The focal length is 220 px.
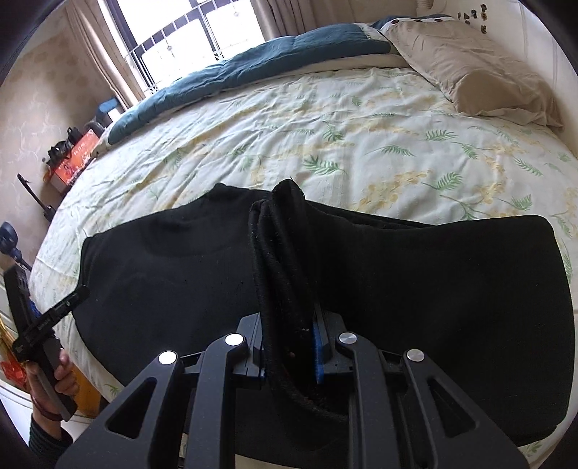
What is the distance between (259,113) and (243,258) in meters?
0.365

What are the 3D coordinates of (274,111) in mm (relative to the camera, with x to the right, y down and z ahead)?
(-36, -272, 403)

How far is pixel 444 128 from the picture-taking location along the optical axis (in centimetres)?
24.7

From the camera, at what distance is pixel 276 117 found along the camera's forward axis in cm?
38.1

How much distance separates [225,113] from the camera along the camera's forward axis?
484mm

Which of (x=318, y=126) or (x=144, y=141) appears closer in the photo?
(x=318, y=126)

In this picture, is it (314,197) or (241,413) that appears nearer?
(241,413)

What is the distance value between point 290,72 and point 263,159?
48.0 cm

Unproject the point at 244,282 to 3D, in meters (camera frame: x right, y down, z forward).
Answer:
(-0.039, 0.033, 0.176)

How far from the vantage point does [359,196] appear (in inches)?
8.38

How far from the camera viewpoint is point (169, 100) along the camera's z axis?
64.6 centimetres

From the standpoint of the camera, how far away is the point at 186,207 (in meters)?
0.253

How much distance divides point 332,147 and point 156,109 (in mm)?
866

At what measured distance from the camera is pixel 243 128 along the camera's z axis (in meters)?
0.385

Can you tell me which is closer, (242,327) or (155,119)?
(242,327)

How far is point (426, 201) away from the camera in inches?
7.29

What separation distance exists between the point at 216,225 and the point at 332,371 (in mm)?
187
